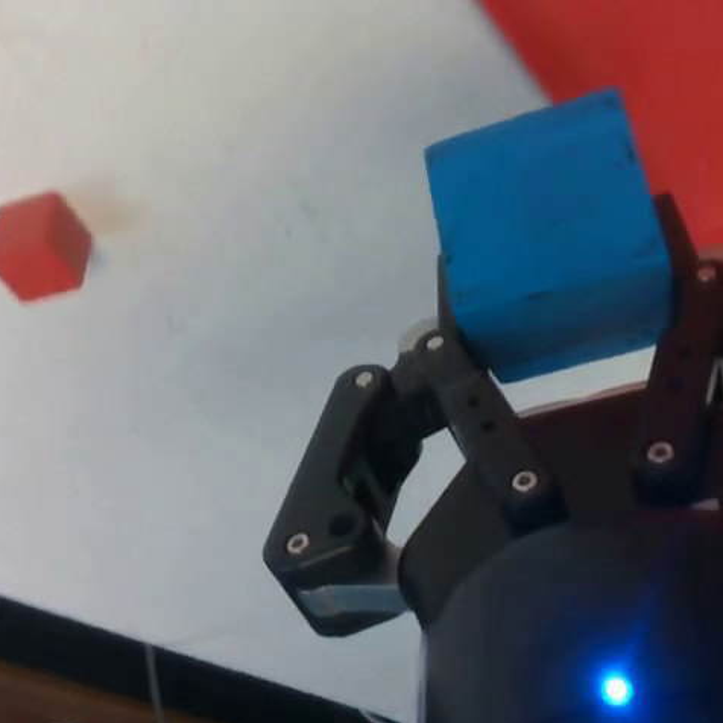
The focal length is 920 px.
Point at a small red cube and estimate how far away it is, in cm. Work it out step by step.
Position in the image: (37, 245)
Edge pixels: (24, 199), (51, 294)
Size in the image = sqrt((51 - 24)^2 + (294 - 199)^2) = 99 px
Real size: about 4.0 cm
Depth = focal length * real size / size in the image = 920 * 4.0 / 99 = 37.2 cm
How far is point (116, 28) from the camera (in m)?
0.328
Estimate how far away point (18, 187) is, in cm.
37.8
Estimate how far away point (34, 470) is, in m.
0.536
